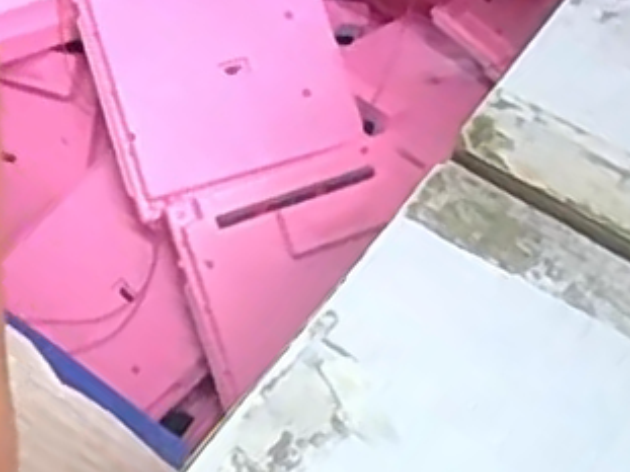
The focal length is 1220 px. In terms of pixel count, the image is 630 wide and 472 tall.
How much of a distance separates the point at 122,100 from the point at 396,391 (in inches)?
13.81

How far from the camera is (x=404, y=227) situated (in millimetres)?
369

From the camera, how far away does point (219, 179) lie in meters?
0.64

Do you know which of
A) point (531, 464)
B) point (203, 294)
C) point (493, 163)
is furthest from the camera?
point (203, 294)

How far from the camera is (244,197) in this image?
0.63 metres

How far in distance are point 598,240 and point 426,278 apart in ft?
0.18

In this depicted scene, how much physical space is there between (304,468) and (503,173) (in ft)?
0.37

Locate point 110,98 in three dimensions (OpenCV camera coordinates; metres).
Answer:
(-0.110, -0.074, 0.648)

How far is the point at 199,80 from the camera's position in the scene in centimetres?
65.2

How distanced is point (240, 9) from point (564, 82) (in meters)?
0.30

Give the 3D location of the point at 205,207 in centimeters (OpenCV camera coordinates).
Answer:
(-5.7, -1.5, 62.8)

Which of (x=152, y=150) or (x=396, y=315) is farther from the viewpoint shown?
(x=152, y=150)

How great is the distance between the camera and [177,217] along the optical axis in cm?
63.1

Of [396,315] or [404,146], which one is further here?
[404,146]

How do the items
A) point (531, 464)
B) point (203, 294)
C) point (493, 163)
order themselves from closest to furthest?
point (531, 464) → point (493, 163) → point (203, 294)

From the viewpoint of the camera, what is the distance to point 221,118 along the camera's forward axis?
0.65 meters

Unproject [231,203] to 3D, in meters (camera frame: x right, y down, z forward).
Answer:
(-0.043, -0.017, 0.629)

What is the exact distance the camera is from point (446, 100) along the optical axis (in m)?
0.73

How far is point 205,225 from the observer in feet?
2.06

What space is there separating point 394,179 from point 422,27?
17.5 centimetres

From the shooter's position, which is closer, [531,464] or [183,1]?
[531,464]

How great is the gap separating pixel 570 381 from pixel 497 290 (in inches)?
1.34

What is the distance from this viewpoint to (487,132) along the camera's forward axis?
38.0 centimetres
